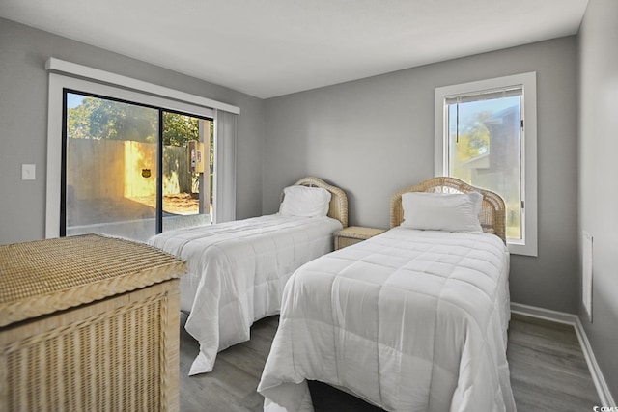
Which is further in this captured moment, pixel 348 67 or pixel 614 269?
pixel 348 67

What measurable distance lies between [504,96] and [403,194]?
1.31 meters

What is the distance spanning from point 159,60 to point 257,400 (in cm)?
324

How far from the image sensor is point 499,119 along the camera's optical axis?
3.05m

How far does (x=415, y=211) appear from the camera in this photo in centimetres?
304

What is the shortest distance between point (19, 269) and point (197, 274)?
1.77 m

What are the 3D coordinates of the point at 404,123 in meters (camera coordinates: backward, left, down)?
(-3.54, -1.07, -0.93)

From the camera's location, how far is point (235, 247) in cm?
238

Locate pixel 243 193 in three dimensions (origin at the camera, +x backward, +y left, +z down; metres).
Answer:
(-4.49, 0.93, -0.18)

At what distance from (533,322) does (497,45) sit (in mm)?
2521

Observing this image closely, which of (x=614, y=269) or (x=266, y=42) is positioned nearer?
(x=614, y=269)

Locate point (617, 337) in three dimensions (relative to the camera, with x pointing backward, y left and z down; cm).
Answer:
(-157, -154, 66)

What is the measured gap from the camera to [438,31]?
104 inches

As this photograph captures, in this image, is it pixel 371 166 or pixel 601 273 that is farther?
pixel 371 166

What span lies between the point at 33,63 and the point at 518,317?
4694mm

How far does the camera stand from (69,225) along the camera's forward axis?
2.87 metres

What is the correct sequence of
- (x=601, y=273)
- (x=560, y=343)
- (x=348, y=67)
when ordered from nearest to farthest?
(x=601, y=273)
(x=560, y=343)
(x=348, y=67)

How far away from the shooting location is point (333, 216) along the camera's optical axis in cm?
403

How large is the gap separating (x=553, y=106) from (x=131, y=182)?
13.5 feet

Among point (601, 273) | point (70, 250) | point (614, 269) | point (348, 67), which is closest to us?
point (70, 250)

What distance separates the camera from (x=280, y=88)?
4.23m

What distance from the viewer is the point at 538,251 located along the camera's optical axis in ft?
9.34

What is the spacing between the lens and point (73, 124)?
9.40 feet
